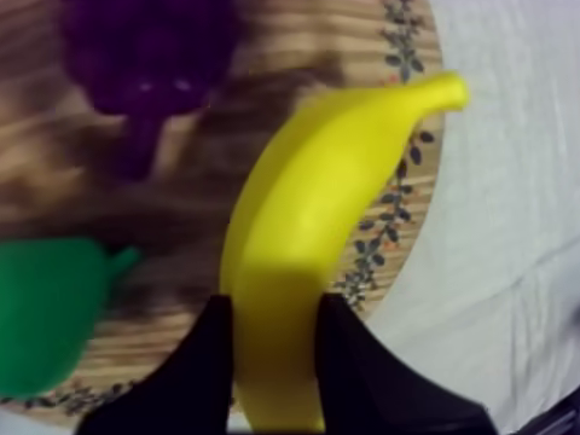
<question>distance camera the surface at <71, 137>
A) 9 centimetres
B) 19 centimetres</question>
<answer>B</answer>
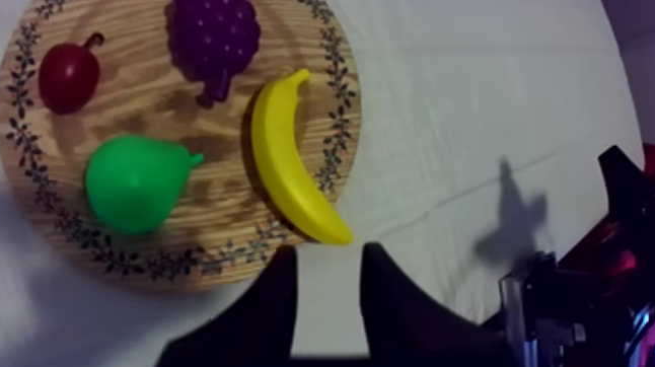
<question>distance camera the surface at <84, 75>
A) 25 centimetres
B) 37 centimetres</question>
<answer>A</answer>
